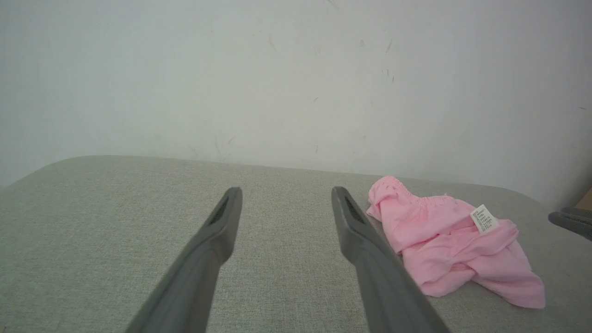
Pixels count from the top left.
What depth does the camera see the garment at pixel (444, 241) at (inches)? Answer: Approx. 9.9 in
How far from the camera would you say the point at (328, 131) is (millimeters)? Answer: Approx. 617 mm
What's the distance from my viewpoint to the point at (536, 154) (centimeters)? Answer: Approx. 73.2 cm
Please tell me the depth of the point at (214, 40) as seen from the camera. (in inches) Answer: Approx. 19.4 in
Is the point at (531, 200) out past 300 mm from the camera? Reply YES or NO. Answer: YES
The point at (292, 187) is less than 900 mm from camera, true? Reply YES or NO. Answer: YES
